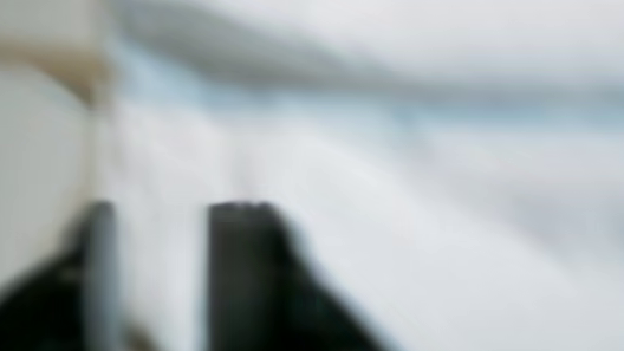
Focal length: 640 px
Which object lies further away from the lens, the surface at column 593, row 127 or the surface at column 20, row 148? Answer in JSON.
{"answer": "surface at column 593, row 127"}
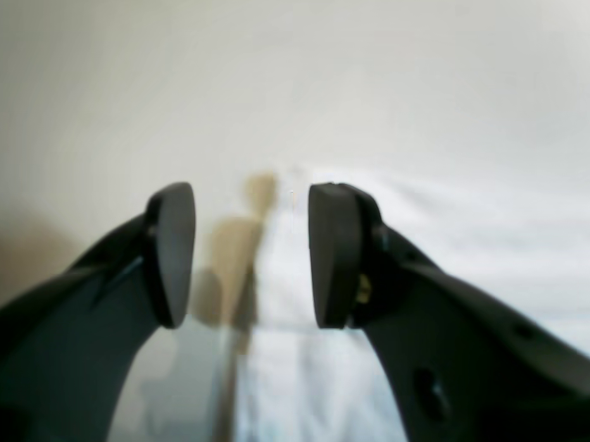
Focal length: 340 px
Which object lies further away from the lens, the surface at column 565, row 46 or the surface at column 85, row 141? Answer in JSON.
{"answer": "surface at column 565, row 46"}
